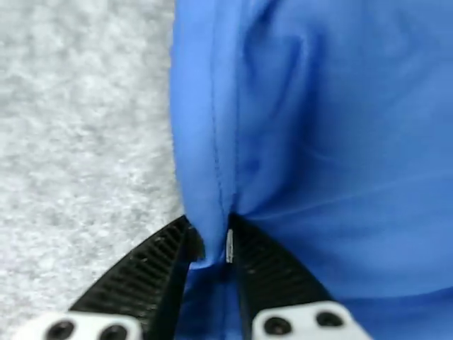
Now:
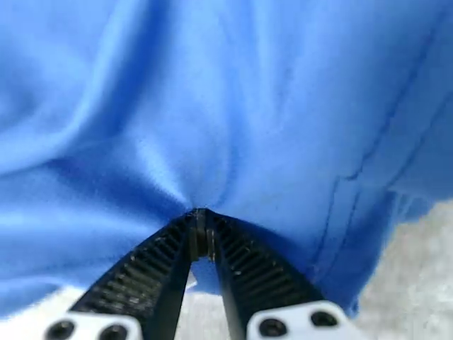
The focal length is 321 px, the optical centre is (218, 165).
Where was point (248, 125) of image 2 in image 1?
out of view
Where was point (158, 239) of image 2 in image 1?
on the gripper
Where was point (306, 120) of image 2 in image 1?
out of view
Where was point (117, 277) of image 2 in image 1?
on the gripper
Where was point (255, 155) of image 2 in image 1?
out of view
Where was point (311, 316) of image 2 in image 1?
on the gripper
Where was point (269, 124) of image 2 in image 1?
out of view
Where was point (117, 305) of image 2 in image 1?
on the gripper
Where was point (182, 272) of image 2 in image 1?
on the gripper
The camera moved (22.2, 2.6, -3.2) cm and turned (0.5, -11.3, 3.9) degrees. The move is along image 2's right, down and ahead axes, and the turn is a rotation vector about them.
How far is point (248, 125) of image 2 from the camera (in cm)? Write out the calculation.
Match in image 1: out of view, so can't triangulate
Depth by eye ≈ 10.5 cm
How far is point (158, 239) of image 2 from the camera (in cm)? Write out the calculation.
Match in image 1: it moves with the camera, so can't triangulate
Depth by eye ≈ 10.9 cm
